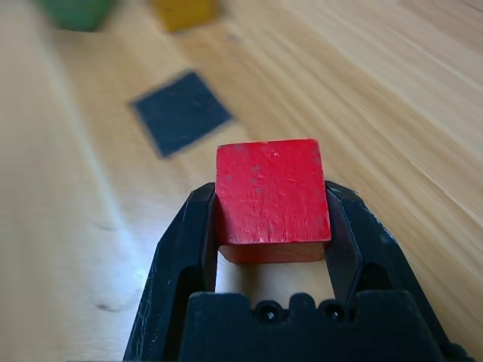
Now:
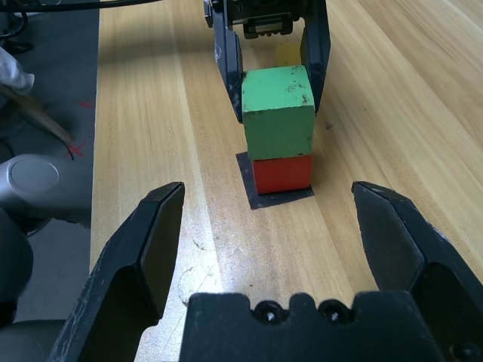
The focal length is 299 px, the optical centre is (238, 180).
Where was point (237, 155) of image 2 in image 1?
[129, 104]
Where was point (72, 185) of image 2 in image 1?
out of view
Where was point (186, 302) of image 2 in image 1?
[100, 305]
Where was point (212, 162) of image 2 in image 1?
[99, 121]
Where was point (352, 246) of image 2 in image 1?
hidden
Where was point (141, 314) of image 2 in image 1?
on the gripper
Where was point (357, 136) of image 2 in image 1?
[266, 37]
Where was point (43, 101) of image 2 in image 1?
out of view
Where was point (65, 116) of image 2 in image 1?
out of view
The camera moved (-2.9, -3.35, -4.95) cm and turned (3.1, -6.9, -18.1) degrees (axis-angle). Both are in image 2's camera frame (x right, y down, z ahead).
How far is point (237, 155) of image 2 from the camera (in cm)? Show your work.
In image 1: (129, 104)
Lens distortion: small
Corrected for the turn = (129, 104) rotated by (-3.1, 6.9, 18.1) degrees = (194, 100)
Shift in y = 100 − 155 = -55 px
Pixels from centre = 100 − 180 = -80 px
Depth = (focal length × move down − pixels from centre × move ahead) ÷ shift = (299 × (-3.35) − (-80) × (-4.95)) ÷ (-55) = (-1001.65 − 396) ÷ (-55) = -1397.65 ÷ (-55) = 25.4 cm
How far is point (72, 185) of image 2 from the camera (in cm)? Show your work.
In image 1: out of view, so can't triangulate
Estimated depth ≈ 43.9 cm
